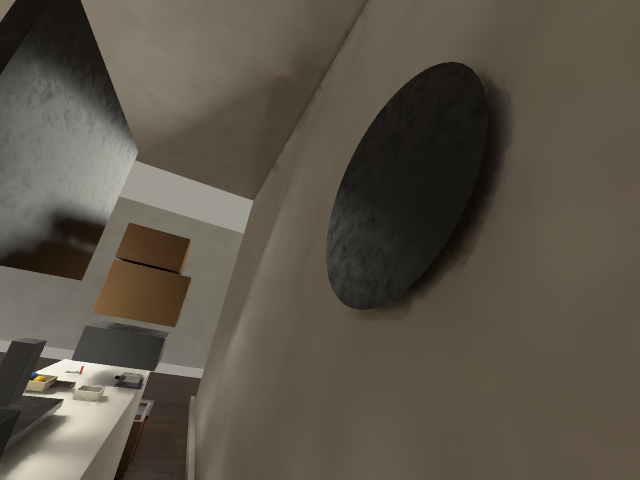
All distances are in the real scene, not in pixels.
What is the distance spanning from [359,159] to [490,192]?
1.657 ft

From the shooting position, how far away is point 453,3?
29.47 inches

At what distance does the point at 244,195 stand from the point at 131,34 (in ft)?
8.576

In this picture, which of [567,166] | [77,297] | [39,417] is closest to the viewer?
[567,166]

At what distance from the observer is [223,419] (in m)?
1.847

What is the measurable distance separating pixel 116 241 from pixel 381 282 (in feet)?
22.131

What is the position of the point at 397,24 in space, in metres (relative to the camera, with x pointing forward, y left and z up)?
(1.075, -0.285, 0.791)

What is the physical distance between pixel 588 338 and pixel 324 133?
1.510 meters

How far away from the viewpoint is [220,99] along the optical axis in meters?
2.592

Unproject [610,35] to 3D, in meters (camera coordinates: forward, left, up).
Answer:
(0.369, -0.366, 0.258)

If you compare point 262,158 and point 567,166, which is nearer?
point 567,166

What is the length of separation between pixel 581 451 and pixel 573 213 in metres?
0.249

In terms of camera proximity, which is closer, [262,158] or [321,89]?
[321,89]

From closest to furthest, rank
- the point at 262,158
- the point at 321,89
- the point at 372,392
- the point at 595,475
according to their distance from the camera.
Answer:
1. the point at 595,475
2. the point at 372,392
3. the point at 321,89
4. the point at 262,158

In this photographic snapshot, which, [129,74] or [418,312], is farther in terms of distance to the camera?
[129,74]

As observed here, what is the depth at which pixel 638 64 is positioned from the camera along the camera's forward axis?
0.331 m

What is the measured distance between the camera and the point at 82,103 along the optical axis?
976 mm

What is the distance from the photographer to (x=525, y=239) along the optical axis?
1.286ft

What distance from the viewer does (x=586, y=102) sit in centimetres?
37.1

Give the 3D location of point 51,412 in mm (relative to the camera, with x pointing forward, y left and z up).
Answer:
(1065, 977, -628)

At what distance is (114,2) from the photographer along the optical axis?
6.261 ft

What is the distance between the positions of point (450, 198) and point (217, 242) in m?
6.635

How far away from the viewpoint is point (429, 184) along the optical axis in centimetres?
55.3
